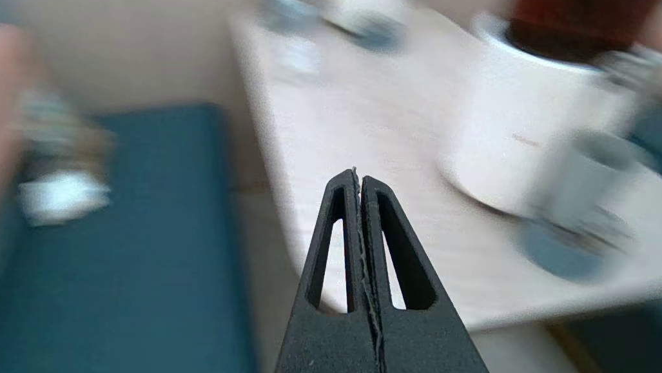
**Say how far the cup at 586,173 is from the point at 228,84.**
about 4 ft

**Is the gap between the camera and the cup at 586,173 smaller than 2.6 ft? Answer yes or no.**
yes

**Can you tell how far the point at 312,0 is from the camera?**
about 4 ft

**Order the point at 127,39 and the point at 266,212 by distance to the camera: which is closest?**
the point at 127,39

